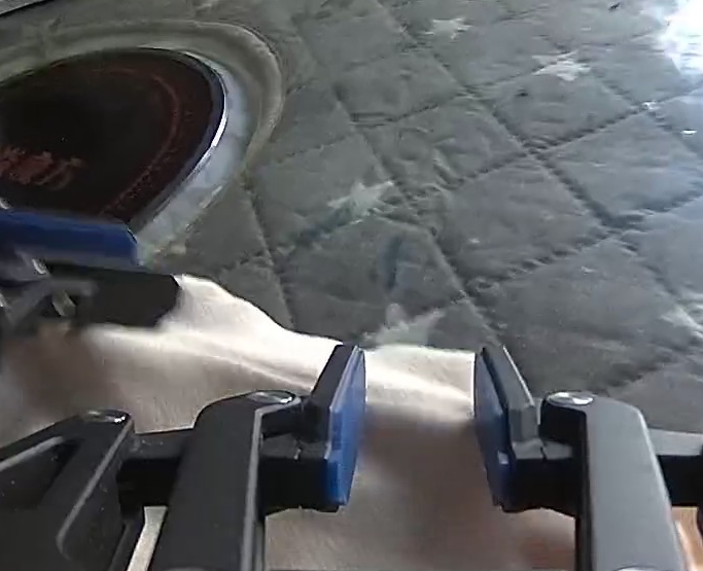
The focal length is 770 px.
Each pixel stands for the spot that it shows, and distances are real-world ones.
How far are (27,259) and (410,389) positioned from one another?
0.350 ft

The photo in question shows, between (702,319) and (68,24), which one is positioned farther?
(68,24)

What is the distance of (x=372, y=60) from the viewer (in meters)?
0.36

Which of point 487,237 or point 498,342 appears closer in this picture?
point 498,342

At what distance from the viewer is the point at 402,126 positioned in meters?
0.31

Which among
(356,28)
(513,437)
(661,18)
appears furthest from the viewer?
(356,28)

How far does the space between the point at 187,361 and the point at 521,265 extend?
0.11 meters

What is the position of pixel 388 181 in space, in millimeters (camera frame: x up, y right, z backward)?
(39, 14, -286)

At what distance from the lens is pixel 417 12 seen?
0.39m

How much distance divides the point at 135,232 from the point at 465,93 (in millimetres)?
152

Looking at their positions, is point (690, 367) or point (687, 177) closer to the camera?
point (690, 367)

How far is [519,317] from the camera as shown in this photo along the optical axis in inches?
8.77

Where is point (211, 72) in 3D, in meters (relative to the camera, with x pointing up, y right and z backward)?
(0.111, -0.075, -0.390)

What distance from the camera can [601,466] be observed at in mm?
81

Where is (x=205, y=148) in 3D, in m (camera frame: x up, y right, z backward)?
(0.060, -0.066, -0.335)

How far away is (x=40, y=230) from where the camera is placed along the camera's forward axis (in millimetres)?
222

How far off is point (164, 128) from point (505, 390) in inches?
11.14

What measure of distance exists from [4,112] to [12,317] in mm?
294

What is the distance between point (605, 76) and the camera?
31.2 cm

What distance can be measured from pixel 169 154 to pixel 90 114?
0.08m

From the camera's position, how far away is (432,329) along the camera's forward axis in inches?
8.92

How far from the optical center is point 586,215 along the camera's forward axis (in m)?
0.25

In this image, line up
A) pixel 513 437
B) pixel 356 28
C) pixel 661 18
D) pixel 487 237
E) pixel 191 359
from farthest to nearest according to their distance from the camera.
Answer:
1. pixel 356 28
2. pixel 661 18
3. pixel 487 237
4. pixel 191 359
5. pixel 513 437
